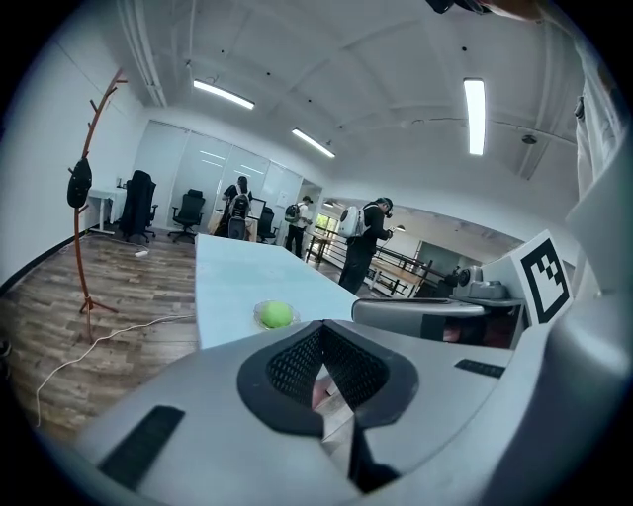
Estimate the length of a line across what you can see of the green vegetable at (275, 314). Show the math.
Real span ≈ 10.1 cm
Endpoints: (260, 314), (292, 314)
Span in pixels = 292 - 260 = 32 px
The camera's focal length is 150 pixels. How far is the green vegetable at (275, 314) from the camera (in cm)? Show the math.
Depth = focal length · real span / span in pixels = 150 · 10.1 / 32 = 47.3 cm
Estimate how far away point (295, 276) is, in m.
0.894
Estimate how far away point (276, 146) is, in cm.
363.0
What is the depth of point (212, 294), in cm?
46.7
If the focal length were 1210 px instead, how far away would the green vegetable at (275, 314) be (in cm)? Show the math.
Depth = focal length · real span / span in pixels = 1210 · 10.1 / 32 = 381.9 cm
